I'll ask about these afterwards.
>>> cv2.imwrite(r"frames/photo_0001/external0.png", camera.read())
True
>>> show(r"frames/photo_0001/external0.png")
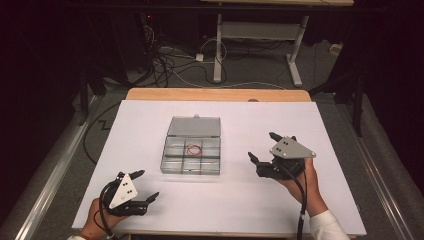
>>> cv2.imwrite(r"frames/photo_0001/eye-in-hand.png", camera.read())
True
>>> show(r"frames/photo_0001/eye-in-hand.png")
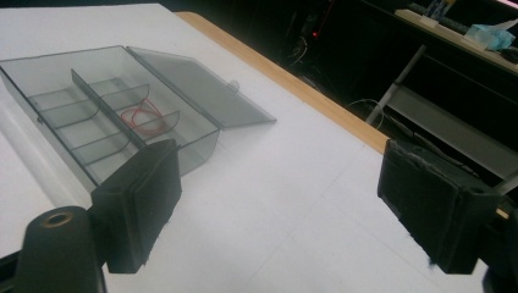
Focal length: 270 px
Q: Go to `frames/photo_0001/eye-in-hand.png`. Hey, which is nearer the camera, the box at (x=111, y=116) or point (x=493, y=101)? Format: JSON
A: {"value": "box at (x=111, y=116)"}
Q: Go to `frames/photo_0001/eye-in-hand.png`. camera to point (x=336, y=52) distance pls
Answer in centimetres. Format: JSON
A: {"value_cm": 180.9}
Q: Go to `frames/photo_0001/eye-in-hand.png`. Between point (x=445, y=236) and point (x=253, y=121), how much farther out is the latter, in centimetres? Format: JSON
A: {"value_cm": 29.4}
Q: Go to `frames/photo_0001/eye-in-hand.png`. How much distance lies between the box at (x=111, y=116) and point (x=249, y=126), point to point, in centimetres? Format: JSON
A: {"value_cm": 16.1}
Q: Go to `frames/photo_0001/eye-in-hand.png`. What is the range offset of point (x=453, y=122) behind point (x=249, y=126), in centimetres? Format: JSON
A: {"value_cm": 111.6}
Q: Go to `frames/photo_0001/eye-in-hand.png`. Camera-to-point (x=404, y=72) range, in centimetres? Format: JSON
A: {"value_cm": 146.5}
